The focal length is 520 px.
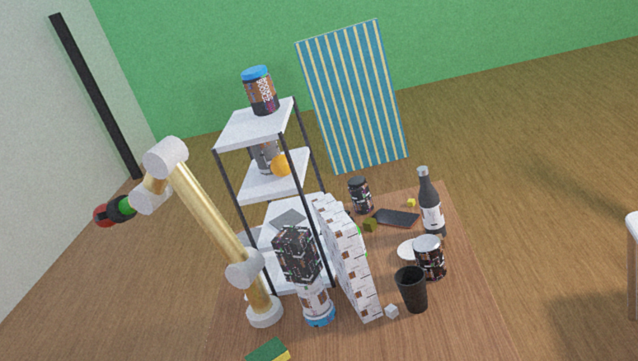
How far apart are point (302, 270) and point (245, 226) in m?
0.225

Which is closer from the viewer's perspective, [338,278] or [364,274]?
[364,274]

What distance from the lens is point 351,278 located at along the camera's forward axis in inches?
50.02

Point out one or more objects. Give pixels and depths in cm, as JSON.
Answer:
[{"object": "box", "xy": [297, 254], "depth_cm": 125.9}, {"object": "block", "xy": [369, 224], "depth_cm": 166.4}, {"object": "bottle", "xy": [430, 204], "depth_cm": 149.2}, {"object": "tile", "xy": [288, 219], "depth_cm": 152.9}]

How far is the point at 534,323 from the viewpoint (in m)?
2.046

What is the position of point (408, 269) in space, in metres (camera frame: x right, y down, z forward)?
(0.226, 0.226, 1.327)

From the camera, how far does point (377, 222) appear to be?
1707 mm

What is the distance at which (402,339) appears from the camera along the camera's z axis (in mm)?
1257

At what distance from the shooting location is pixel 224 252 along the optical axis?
4.411ft

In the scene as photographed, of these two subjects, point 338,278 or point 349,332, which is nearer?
point 349,332

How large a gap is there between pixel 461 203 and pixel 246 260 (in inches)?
70.84

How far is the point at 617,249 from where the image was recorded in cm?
226.3

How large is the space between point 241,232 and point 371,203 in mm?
478

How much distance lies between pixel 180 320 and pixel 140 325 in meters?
0.240

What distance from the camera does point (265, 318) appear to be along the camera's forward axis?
1.413 metres

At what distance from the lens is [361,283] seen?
128.4cm

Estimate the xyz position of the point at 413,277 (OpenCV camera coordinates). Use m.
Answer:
(0.240, 0.246, 1.333)
